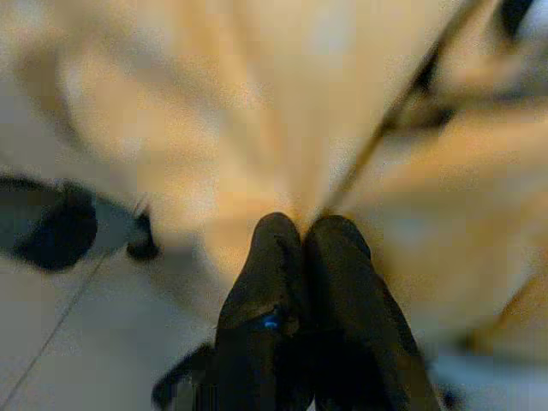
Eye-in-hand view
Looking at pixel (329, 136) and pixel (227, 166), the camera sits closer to pixel (329, 136).
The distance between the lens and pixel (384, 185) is 88 millimeters.
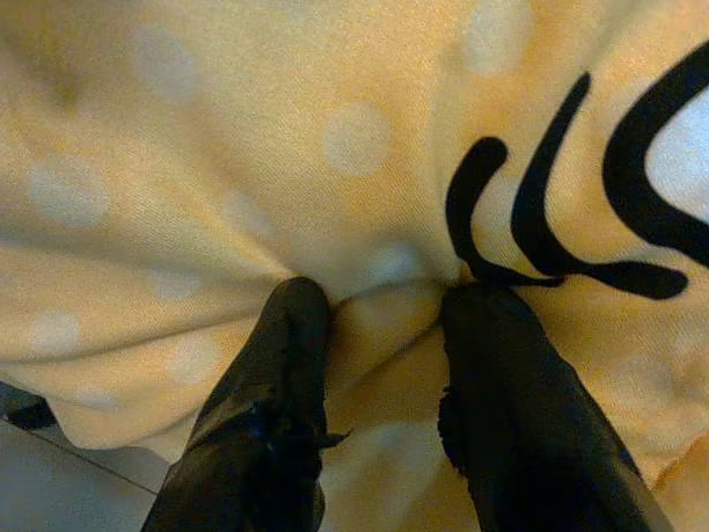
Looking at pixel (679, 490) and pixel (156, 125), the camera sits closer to pixel (156, 125).
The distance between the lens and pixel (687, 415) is 91 millimeters.
